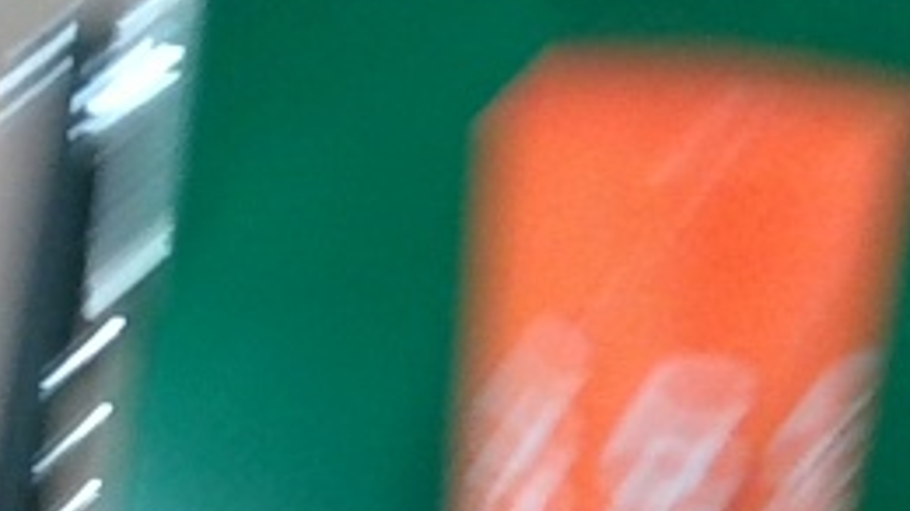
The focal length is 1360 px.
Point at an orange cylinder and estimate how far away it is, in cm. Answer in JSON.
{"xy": [680, 442], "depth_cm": 17.0}
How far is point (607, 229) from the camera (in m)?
0.165
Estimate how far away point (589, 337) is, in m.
0.170
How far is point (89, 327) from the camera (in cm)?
21.1
